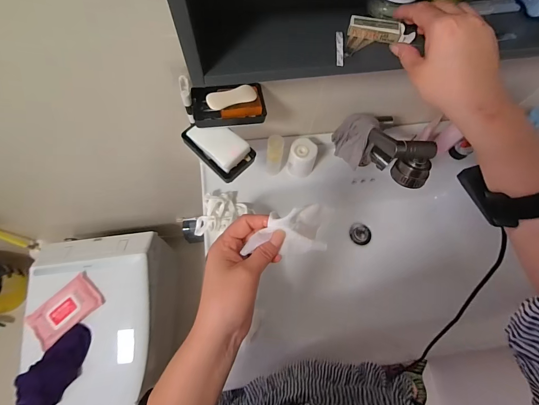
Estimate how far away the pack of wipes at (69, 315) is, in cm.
89.2
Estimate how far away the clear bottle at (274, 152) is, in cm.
65.0
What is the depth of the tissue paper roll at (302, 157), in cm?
68.2
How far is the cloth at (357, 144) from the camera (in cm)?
58.2
